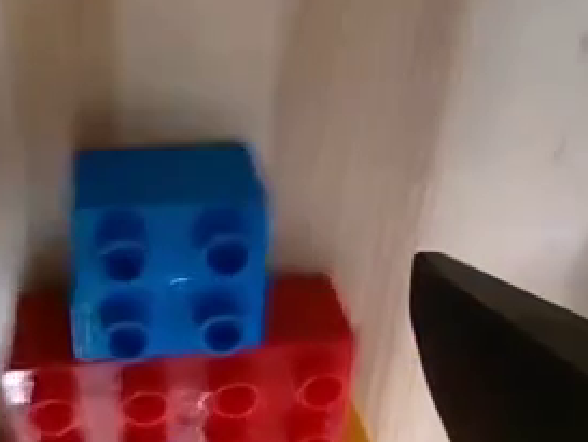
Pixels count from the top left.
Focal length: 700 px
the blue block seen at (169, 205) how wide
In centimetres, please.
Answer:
3.0 cm
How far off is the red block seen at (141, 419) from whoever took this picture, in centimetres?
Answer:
12.5 cm
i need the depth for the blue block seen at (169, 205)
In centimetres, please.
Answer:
10.8 cm
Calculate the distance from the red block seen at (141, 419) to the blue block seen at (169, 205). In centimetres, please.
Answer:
4.3 cm
